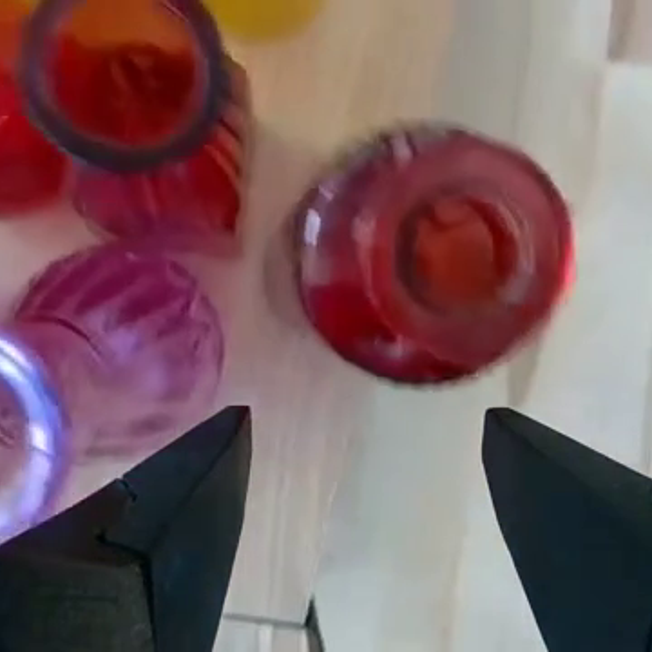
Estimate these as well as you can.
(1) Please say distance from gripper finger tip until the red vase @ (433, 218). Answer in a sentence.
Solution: The red vase @ (433, 218) lies roughly 4 cm from the fingertips.
